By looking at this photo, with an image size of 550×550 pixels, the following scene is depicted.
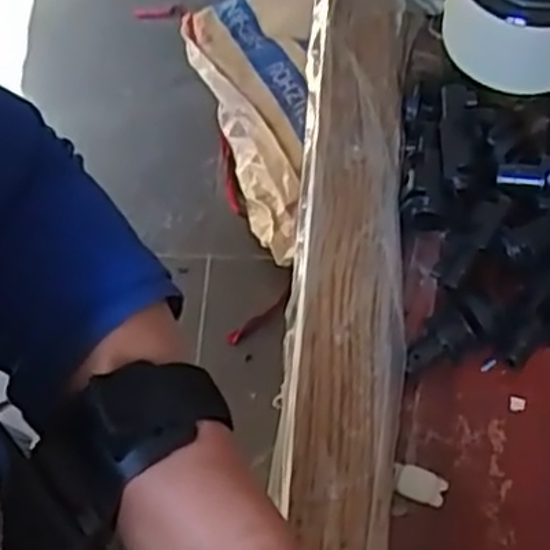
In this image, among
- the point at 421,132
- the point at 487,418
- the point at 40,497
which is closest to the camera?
the point at 40,497

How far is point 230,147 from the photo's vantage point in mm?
1427

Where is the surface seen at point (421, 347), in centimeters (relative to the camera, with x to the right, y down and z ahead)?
(6.4, 3.1, 36.1)

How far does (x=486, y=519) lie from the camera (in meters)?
0.334

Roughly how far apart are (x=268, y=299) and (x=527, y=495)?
35.40 inches

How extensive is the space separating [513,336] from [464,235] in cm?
5.5

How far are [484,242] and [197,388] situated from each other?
0.160m

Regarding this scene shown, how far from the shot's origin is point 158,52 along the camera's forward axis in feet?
5.228

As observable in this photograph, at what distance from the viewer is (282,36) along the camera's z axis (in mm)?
1243

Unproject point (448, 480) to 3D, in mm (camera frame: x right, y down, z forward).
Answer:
(74, 88, 345)

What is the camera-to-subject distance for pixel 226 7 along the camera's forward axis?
4.216 feet

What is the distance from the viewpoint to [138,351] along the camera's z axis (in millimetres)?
299

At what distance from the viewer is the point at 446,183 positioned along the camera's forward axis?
0.393 metres

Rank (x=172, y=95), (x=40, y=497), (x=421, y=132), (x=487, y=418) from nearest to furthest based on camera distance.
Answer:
(x=40, y=497), (x=487, y=418), (x=421, y=132), (x=172, y=95)

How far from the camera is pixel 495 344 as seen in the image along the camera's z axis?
358 mm

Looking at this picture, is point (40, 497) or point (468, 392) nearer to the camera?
point (40, 497)

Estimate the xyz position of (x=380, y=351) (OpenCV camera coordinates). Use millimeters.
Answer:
(46, 33, 362)

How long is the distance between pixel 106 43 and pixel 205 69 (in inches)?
22.14

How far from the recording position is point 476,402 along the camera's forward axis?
363 millimetres

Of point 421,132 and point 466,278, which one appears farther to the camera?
point 421,132

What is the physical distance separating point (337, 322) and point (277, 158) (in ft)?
2.610

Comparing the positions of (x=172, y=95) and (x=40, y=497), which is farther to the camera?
(x=172, y=95)

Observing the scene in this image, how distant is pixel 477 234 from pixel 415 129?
0.240 ft
